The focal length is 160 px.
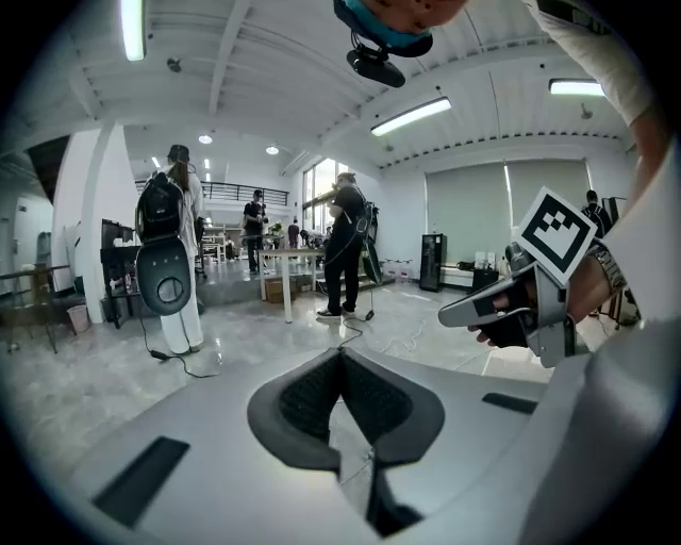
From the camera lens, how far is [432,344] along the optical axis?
1.294 metres

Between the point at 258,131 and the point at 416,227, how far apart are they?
3.777 meters

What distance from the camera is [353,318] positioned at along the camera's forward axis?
1.867 m

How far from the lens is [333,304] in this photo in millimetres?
1819

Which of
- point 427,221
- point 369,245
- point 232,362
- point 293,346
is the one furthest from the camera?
point 427,221

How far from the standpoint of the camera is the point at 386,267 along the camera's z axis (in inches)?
168.42

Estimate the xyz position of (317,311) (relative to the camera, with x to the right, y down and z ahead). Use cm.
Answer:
(-30.2, 50.4, 205.6)

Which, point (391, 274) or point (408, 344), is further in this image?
point (391, 274)

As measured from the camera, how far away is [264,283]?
2.386 m

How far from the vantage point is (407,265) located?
150.86 inches

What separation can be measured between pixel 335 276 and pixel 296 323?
67.7 centimetres

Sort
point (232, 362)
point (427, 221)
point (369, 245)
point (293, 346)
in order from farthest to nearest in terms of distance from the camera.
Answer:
point (427, 221) → point (369, 245) → point (293, 346) → point (232, 362)

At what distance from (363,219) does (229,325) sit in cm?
180.1

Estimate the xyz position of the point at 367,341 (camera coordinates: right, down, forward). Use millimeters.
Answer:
(243, 619, 1379)

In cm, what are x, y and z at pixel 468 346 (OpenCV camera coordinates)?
(119.7, 69.0, 119.4)

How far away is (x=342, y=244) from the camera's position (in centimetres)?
169.1

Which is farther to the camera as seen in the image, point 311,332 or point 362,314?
point 362,314

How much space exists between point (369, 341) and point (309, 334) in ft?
1.859

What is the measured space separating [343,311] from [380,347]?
858 millimetres

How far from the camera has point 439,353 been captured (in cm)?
113.6

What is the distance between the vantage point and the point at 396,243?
4032 millimetres

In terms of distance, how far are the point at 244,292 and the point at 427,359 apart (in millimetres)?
2453

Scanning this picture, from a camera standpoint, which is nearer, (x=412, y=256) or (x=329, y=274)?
(x=329, y=274)
